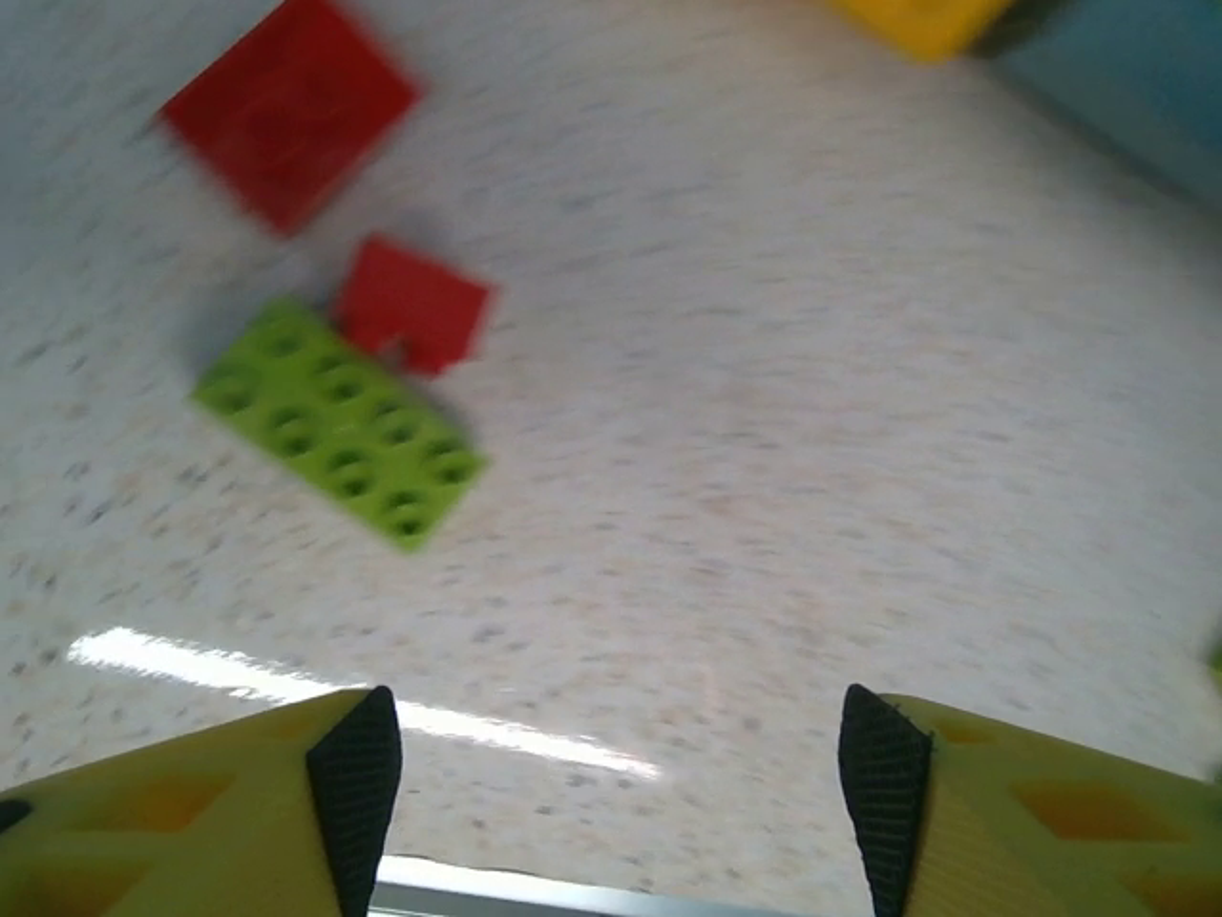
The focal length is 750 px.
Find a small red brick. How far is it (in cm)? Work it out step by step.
Position in the image: (411, 302)
Edge pixels: (346, 280), (473, 338)
Size in the image = √((473 − 346)² + (338 − 280)²) = 140 px
True size ≈ 3.0 cm
Distance = focal length × true size / size in the image = 750 × 3.0 / 140 = 16.1 cm
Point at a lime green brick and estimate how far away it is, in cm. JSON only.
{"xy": [340, 426], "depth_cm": 17.4}
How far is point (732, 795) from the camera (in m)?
0.25
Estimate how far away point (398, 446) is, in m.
0.18
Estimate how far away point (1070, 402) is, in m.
0.28
